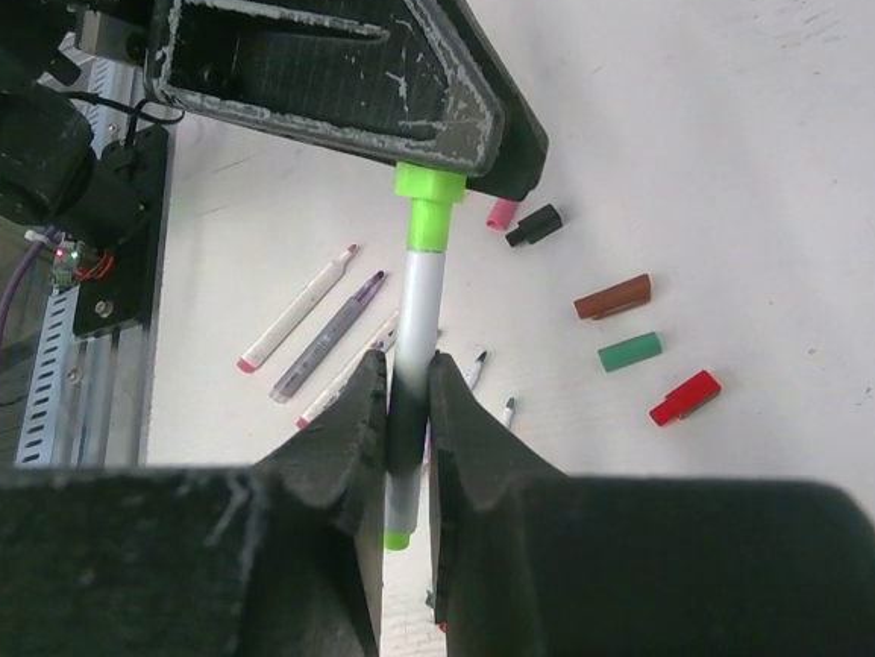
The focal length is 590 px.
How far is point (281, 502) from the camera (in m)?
0.04
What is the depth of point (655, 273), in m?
0.32
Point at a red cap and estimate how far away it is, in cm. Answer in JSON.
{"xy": [683, 399], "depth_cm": 28.1}
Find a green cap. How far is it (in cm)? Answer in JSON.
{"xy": [434, 190], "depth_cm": 12.2}
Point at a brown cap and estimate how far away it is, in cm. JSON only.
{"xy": [630, 293], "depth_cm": 31.3}
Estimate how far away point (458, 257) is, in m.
0.37
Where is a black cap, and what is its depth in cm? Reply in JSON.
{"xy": [542, 223], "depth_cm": 34.8}
